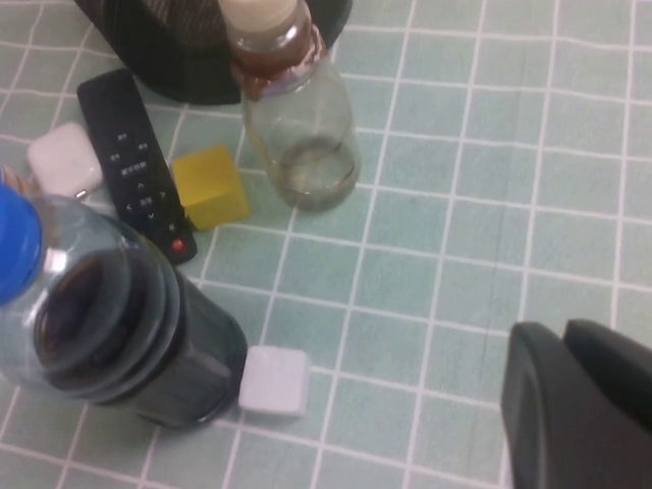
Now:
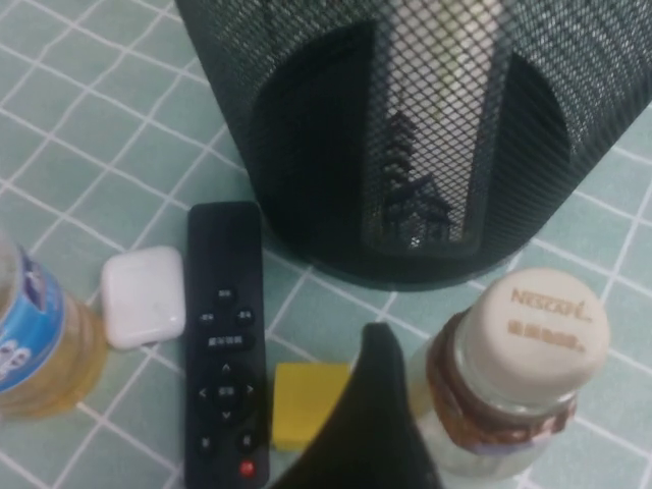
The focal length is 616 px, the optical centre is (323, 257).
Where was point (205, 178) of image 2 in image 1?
[86, 71]
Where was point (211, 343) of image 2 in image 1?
[124, 173]
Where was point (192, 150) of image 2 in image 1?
[68, 55]
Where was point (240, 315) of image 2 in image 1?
[139, 147]
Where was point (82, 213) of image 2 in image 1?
[0, 129]
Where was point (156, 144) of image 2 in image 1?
[40, 61]
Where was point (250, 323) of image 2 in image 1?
[148, 151]
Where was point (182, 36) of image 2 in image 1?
out of view
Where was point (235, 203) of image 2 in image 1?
[111, 73]
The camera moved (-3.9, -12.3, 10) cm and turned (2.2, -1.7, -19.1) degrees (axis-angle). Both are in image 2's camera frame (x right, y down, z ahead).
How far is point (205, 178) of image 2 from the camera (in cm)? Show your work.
Same point in image 1: (86, 71)
Lens distortion: small
Without the rotation = (86, 71) rotated by (-2.2, 1.7, 19.1) degrees = (177, 35)
Parallax in y = 35 - 178 = -143 px
Pixels from centre = 35 - 257 = -222 px
Depth = (focal length * move down - pixels from centre * move ahead) / parallax = (616 * (-12.3) - (-222) * 10) / (-143) = (-7576.8 - (-2220)) / (-143) = -5356.8 / (-143) = 37.5 cm
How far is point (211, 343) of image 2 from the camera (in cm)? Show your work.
Same point in image 1: (124, 173)
Lens distortion: small
Without the rotation = (124, 173) rotated by (-2.2, 1.7, 19.1) degrees = (179, 141)
Parallax in y = 141 - 343 = -202 px
Pixels from centre = 141 - 257 = -116 px
Depth = (focal length * move down - pixels from centre * move ahead) / parallax = (616 * (-12.3) - (-116) * 10) / (-202) = (-7576.8 - (-1160)) / (-202) = -6416.8 / (-202) = 31.8 cm
